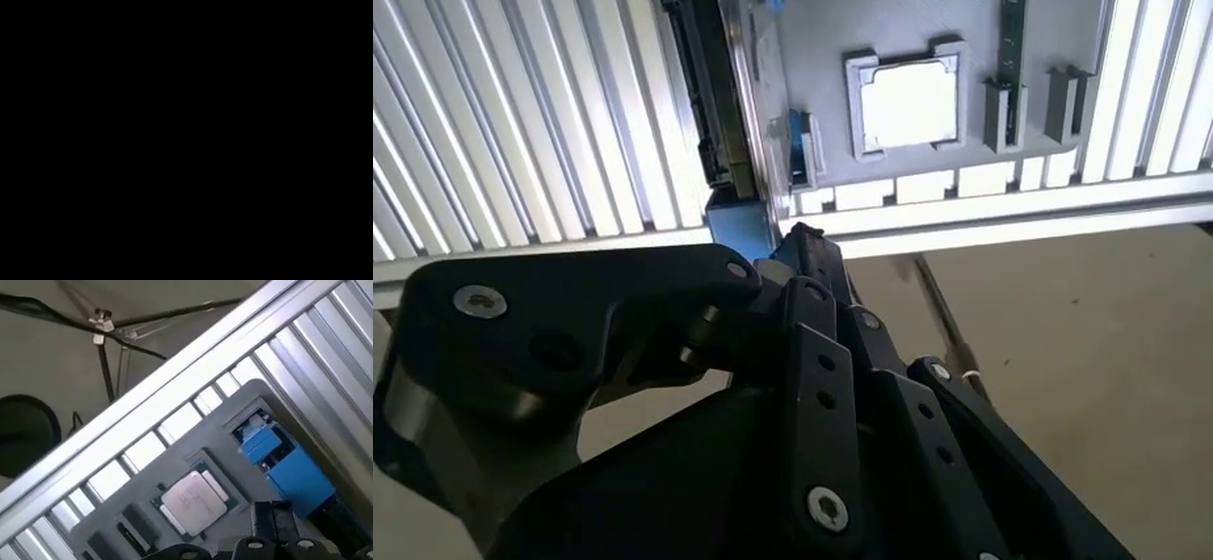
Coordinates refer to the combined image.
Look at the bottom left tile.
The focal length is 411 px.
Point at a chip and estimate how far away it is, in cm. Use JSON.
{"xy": [198, 499], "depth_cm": 31.9}
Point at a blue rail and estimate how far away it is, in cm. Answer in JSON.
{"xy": [285, 467], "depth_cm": 18.2}
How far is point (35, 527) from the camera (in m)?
0.343
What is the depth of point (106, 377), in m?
1.077
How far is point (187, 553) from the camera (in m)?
0.113
